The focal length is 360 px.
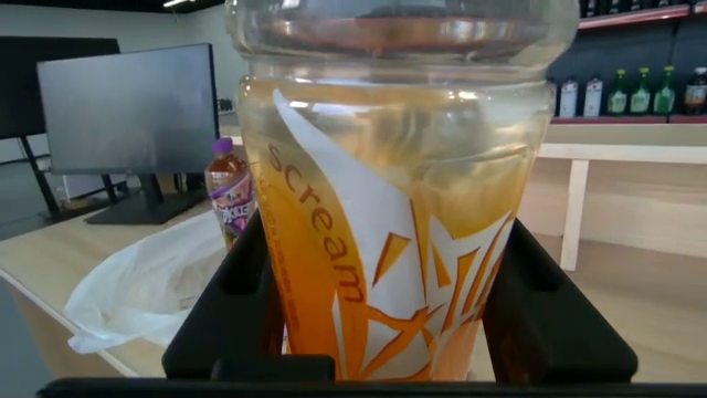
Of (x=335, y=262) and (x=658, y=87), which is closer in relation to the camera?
(x=335, y=262)

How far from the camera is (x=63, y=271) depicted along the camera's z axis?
0.668 meters

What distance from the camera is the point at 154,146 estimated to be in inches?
34.01

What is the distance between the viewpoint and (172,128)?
2.750 ft

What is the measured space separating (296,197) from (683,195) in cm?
58.7

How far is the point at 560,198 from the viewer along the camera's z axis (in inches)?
21.81

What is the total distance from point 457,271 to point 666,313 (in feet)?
1.538

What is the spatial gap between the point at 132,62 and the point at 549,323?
1.027 m

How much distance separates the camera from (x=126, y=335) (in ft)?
1.287

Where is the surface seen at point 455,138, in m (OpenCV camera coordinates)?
(0.018, -0.010, 0.061)

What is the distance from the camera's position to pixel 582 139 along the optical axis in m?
0.456

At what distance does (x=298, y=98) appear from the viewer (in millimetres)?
62

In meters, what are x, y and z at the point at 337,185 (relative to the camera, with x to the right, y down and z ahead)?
(-0.003, -0.003, 0.064)

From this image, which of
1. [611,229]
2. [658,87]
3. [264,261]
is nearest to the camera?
[264,261]

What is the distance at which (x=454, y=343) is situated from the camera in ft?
0.288

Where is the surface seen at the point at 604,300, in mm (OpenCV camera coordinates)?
(299, 118, 426)

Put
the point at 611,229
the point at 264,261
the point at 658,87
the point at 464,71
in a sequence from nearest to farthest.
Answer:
the point at 464,71
the point at 264,261
the point at 611,229
the point at 658,87

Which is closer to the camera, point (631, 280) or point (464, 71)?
point (464, 71)

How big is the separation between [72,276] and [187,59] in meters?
0.495

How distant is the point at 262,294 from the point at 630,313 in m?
0.474

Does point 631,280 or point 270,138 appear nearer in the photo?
point 270,138

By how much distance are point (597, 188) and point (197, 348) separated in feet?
1.944

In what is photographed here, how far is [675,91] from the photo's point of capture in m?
1.528
